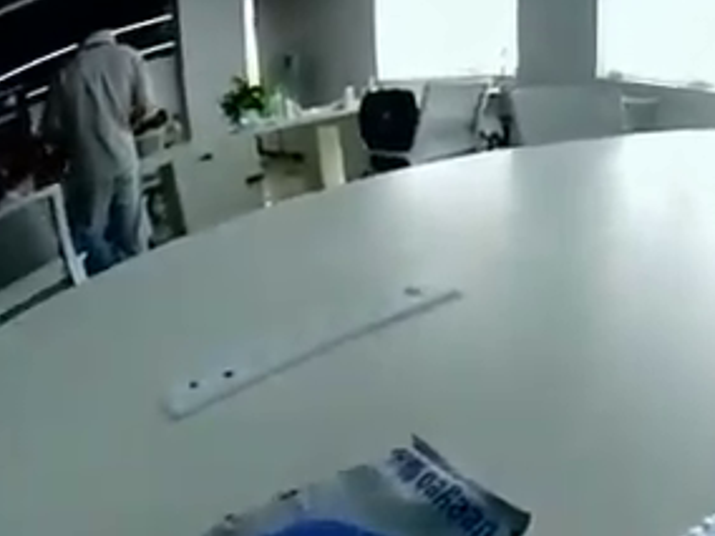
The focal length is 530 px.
Judging by depth only, is the point at (633, 464) nearer to the viewer than the point at (290, 212)?
(1) Yes
(2) No
1
What's the z-distance of the point at (157, 26) from the camera?
(1) 203.9 in
(2) 369.5 in
(3) 669.7 in
1
Which is at less depth: the point at (356, 61) or the point at (240, 343)?
(1) the point at (356, 61)
(2) the point at (240, 343)
2
does the camera sit more than 24 in from the point at (331, 532)
(1) Yes
(2) No
2
Guess how far the point at (117, 315) is from the lens.
(1) 13.8 in
(2) 26.2 in
(3) 49.7 in
(4) 94.3 in
2
